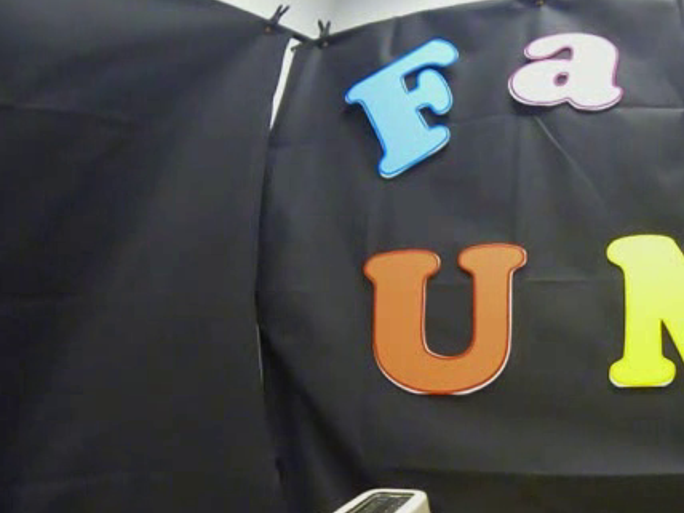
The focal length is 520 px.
**Question:** Nearer to camera: the spot at <427, 368>, or the spot at <222, 107>?
**Answer:** The spot at <427, 368>.

**Question:** Compute the depth of the spot at <593, 381> in camera coordinates. In inches, please.
**Answer:** 26.7 inches.

**Question:** Checking: how far is the spot at <200, 457> from my camera right now? In inches, please.
**Answer:** 32.7 inches.

**Question:** the camera and the spot at <349, 483> more than 20 inches apart?
**Answer:** Yep.

**Question:** quick check: the spot at <274, 93> or the spot at <542, 197> closer to cam?
**Answer:** The spot at <542, 197>.

**Question:** How far apart are the spot at <222, 107> and the spot at <200, 457> in real space, point to point? In inches, please.
**Answer:** 29.0 inches.

